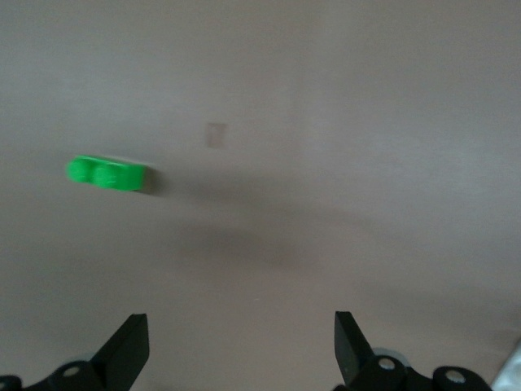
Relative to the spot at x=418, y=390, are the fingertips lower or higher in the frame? The fingertips are higher in the frame.
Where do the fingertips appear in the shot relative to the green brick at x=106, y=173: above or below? The fingertips appear below the green brick at x=106, y=173 in the shot.
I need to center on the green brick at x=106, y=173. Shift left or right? left
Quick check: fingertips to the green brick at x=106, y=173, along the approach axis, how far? About 18.9cm along the axis.
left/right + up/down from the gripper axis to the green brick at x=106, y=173 Move the gripper 16.3cm left and 7.5cm up.
